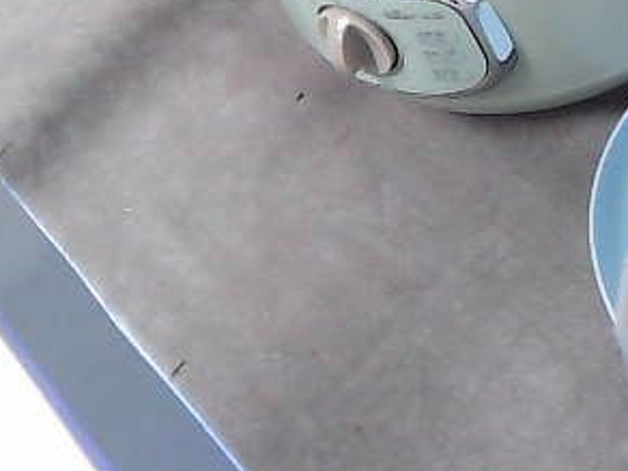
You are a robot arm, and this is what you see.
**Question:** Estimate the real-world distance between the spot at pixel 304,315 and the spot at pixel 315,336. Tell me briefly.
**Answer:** I get 0.013 m.

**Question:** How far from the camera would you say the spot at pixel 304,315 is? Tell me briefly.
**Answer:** It's 0.459 m away.

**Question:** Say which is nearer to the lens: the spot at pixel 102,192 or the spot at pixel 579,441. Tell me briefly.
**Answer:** The closer one is the spot at pixel 579,441.

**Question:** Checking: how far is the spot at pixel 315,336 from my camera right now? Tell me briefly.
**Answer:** The depth is 0.452 m.

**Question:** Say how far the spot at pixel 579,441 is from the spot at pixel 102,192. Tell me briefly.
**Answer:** I get 0.297 m.

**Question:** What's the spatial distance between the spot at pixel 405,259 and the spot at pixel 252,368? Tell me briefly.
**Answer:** It's about 0.087 m.

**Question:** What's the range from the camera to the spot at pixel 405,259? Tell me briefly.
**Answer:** I'd estimate 0.449 m.

